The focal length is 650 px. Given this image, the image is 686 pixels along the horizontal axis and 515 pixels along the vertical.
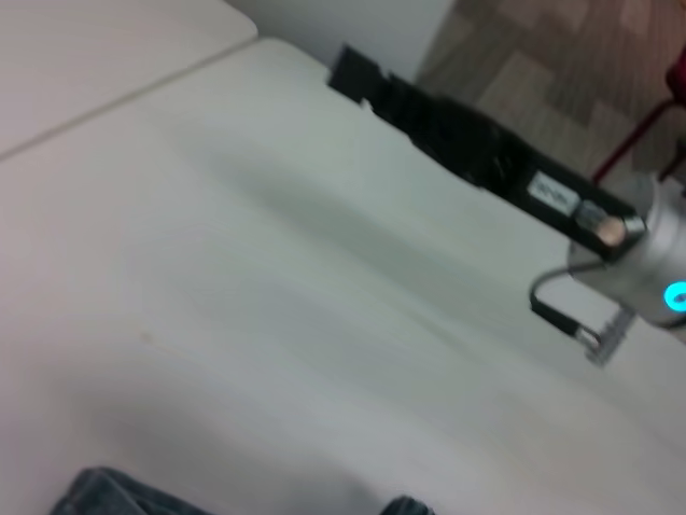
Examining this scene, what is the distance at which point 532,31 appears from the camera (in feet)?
10.863

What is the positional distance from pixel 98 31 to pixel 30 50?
0.068 m

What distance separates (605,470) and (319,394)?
191 millimetres

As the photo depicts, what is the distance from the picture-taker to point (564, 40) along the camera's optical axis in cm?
341.8

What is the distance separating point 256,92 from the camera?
1.853 feet

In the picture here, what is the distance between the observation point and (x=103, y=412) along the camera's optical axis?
1.019 ft

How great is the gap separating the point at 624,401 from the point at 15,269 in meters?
0.401

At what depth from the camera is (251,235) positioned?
43.7 centimetres

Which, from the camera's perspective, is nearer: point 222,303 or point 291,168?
point 222,303

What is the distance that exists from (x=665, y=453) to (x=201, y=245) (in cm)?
33.8

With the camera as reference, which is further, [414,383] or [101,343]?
[414,383]

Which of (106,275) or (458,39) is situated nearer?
(106,275)

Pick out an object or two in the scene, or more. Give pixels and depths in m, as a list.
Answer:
- shorts (107,497): 0.259 m

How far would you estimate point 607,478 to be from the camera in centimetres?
41.0

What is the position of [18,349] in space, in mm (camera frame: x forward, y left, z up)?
(316, 156, -44)

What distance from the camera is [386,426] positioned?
1.217ft

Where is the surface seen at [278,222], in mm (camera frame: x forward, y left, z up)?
(458, 45, 25)

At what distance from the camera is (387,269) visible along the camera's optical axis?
18.42 inches
